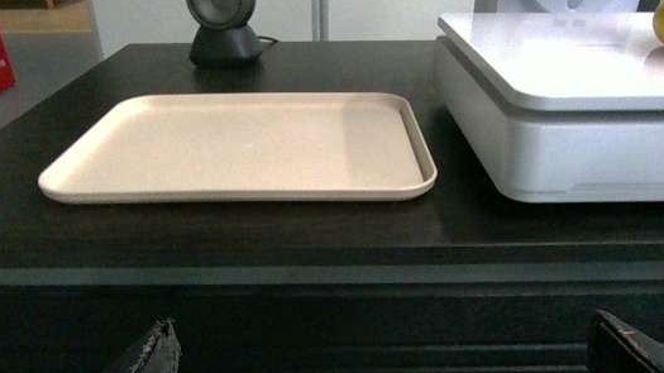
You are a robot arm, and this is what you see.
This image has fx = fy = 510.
> Would lining up on the beige tray seen at [235, 144] mean heading right?
[1] No
[2] Yes
1
> Estimate the distance from the camera to the beige tray seen at [235, 144].
[1] 1604 mm
[2] 472 mm
[3] 709 mm
[4] 1067 mm
2
